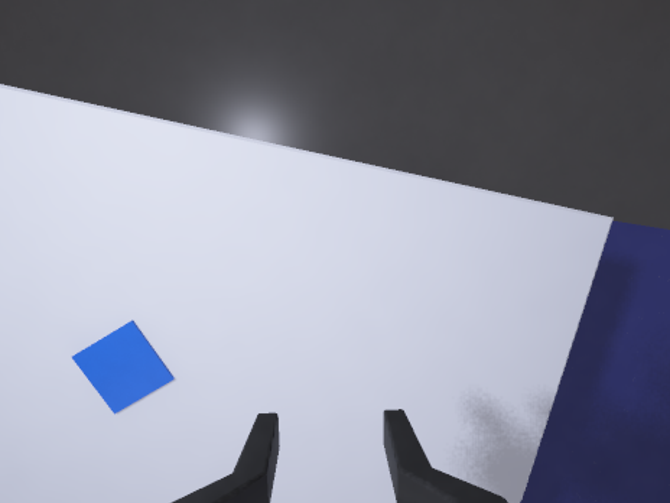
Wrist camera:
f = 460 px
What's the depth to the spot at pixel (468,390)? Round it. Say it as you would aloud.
Thirty-one centimetres

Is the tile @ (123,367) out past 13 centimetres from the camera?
Yep

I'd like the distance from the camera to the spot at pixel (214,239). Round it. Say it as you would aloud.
Twenty-eight centimetres

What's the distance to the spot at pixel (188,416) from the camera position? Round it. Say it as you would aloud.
Thirty centimetres

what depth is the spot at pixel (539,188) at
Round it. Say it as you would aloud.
One hundred fifteen centimetres

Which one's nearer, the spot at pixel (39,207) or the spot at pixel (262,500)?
The spot at pixel (262,500)

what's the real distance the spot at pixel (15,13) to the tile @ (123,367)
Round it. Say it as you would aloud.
One hundred twelve centimetres

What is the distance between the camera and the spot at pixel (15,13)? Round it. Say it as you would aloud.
One hundred four centimetres

